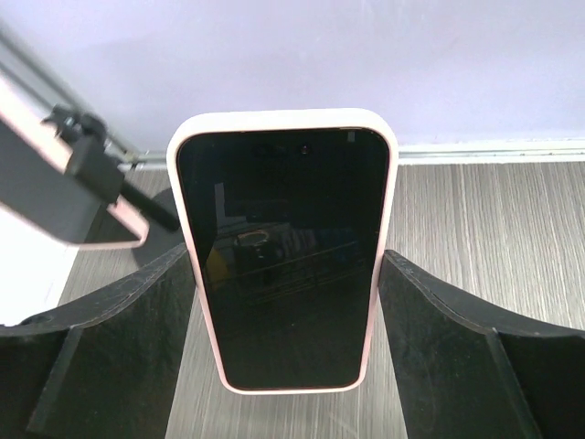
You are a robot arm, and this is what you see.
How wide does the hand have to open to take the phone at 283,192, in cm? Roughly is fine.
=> About 7 cm
